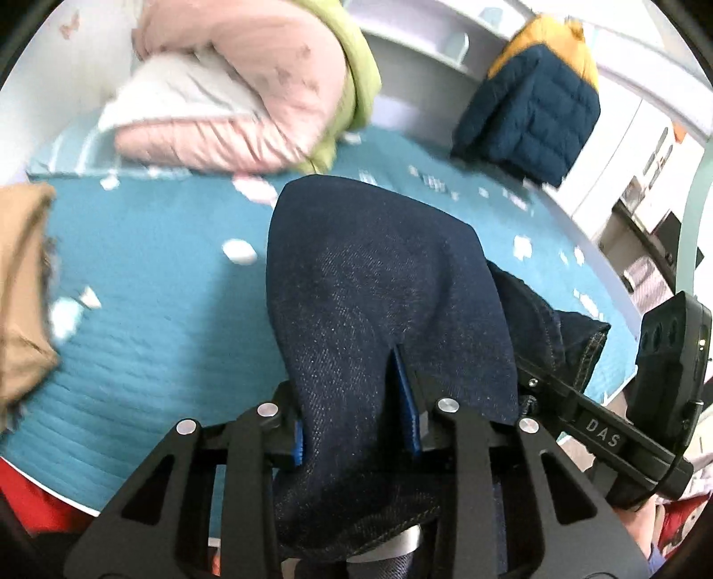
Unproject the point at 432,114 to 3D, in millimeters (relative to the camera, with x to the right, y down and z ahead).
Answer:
(321, -736, 959)

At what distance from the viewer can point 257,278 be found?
32.4 centimetres

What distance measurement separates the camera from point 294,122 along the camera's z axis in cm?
41.0

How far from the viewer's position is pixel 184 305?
0.864ft

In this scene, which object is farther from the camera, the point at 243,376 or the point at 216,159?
the point at 216,159

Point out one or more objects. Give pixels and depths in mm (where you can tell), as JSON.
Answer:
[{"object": "pink quilt", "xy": [232, 116], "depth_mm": 381}, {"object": "teal bedspread", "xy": [156, 290], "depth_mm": 259}, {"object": "navy-and-yellow puffer jacket", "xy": [535, 107], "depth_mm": 657}, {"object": "tan garment", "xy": [22, 285]}, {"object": "dark jeans", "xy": [383, 285]}]

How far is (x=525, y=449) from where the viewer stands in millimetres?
51

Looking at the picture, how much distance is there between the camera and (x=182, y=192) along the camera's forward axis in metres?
0.380

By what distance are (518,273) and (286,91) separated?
616mm

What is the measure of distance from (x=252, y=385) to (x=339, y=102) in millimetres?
519

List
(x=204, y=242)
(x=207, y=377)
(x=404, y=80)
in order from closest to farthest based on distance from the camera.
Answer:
(x=207, y=377), (x=204, y=242), (x=404, y=80)

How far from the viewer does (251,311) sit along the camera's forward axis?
0.291 metres

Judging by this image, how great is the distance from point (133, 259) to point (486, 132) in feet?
3.284

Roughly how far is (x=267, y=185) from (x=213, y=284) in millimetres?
248

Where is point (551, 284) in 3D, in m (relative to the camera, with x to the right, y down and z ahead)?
(0.521, -0.008, 0.596)

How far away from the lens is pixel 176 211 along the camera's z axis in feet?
1.146

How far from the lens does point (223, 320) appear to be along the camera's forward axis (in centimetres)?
27.2

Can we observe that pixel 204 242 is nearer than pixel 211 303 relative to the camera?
No
